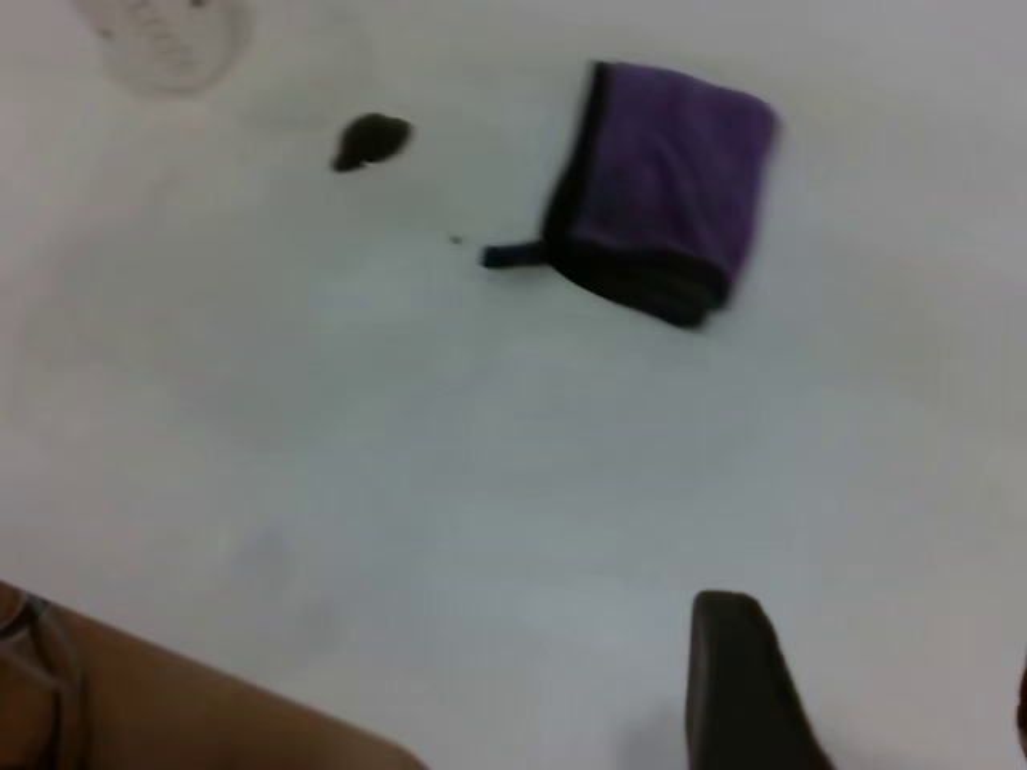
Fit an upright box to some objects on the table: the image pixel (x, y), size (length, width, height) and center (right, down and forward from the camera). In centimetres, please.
purple folded cloth: [653, 207], [13.1, 12.0, 2.3], [6.7, -10.2, 50.8] cm

